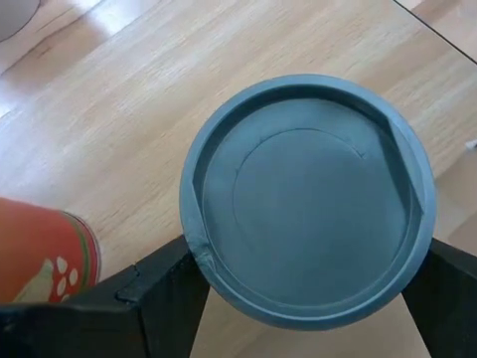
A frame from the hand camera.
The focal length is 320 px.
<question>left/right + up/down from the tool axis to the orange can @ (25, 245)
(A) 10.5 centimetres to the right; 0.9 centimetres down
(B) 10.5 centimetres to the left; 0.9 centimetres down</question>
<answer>B</answer>
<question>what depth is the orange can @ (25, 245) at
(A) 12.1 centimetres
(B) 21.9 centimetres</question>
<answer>A</answer>
